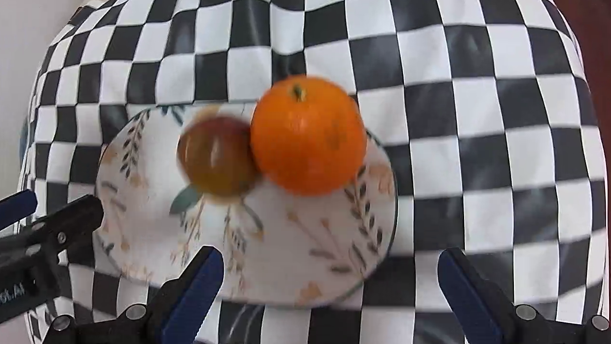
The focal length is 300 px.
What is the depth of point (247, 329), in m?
0.196
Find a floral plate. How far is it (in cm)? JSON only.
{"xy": [289, 249], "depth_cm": 21.9}
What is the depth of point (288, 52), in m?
0.227
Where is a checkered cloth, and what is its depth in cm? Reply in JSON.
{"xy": [455, 54], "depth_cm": 19.4}
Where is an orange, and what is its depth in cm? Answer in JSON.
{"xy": [308, 134], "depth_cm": 16.3}
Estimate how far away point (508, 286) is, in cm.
16.9
